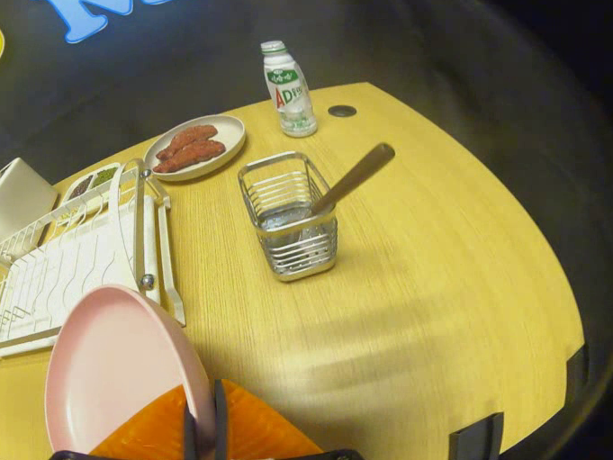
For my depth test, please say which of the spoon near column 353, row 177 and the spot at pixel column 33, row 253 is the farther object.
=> spot at pixel column 33, row 253
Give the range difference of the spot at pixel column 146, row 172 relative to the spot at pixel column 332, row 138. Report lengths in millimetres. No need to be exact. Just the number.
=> -106
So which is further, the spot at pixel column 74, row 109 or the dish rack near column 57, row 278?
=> spot at pixel column 74, row 109
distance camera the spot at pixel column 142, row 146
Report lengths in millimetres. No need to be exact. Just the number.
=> 583
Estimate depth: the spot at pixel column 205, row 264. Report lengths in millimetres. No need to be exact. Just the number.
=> 327
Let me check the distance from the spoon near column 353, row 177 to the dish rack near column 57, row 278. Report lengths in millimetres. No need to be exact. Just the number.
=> 453
